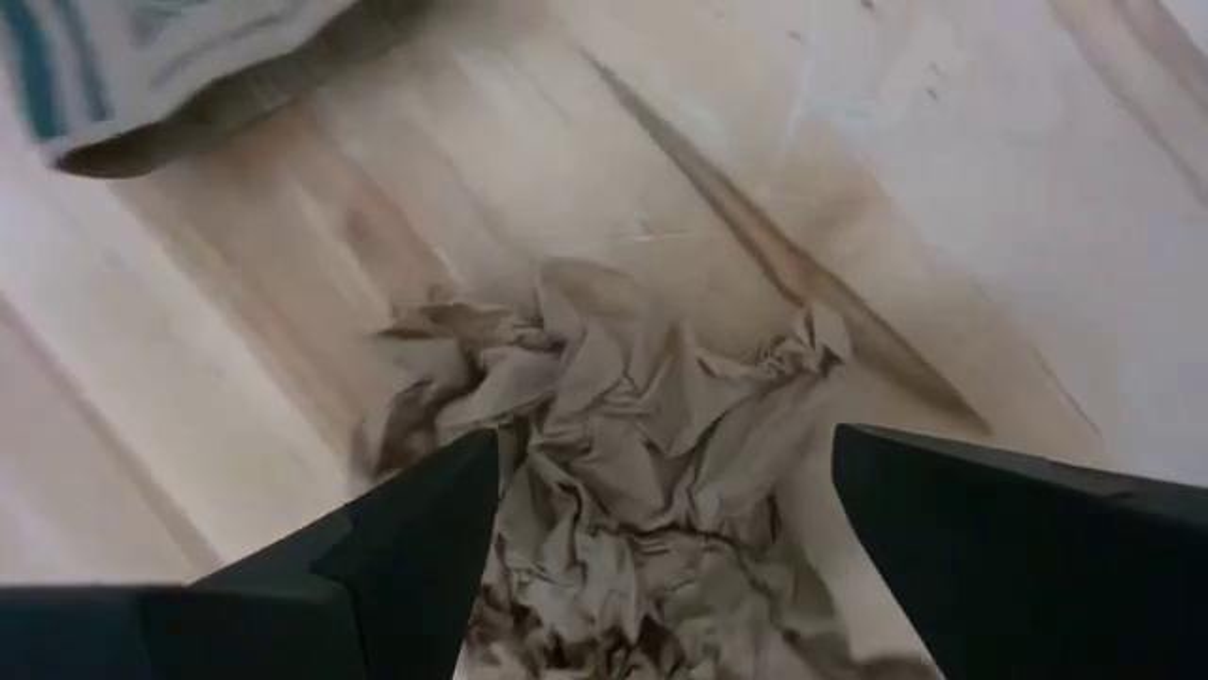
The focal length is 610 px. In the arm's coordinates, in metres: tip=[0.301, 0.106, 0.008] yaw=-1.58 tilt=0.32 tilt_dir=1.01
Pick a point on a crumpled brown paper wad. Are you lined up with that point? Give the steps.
Crumpled brown paper wad: pixel (633, 454)
Going straight down, the gripper lands at: (667, 446)
Offset right in the image ≈ -0.006 m
Offset up in the image ≈ -0.002 m
Image right, in the arm's axes = (cos(yaw), sin(yaw)) = (cos(-1.58), sin(-1.58)) = (-0.009, -1.000)
Image up, in the arm's axes = (-sin(yaw), cos(yaw)) = (1.000, -0.009)
Move = offset right × image right + offset up × image up = -0.006 × (-0.009, -1.000) + (-0.002) × (1.000, -0.009) = (-0.002, 0.006) m
Goal = tip + move = (0.301, 0.106) + (-0.002, 0.006) = (0.299, 0.112) m
Distance to move = √((-0.002)² + 0.006²) = 0.006 m
Lined up (within 0.02 m)? 0.006 < 0.02, so yes
